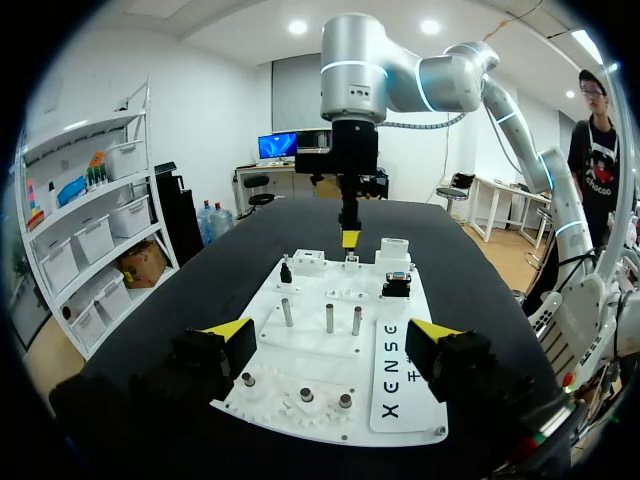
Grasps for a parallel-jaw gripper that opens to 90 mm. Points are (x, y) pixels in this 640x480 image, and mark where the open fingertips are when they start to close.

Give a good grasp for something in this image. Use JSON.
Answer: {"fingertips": [[374, 288], [416, 294]]}

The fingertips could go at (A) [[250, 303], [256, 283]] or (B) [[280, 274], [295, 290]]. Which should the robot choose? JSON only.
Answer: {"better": "B", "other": "misses"}

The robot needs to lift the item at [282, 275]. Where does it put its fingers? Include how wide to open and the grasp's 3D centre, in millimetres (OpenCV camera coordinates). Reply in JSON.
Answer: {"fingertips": [[271, 290], [301, 276]], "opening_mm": 55, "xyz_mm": [-64, 58, 308]}

